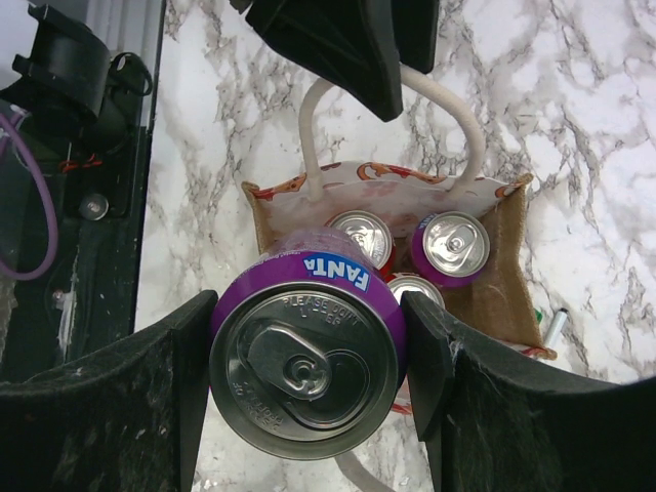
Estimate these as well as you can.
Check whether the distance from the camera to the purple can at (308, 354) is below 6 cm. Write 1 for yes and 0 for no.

0

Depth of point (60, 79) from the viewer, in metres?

~0.321 m

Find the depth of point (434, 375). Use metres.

~0.102 m

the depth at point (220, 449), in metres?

~0.392 m

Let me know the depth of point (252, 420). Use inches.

~4.6 in

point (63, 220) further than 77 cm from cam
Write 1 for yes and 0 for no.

0

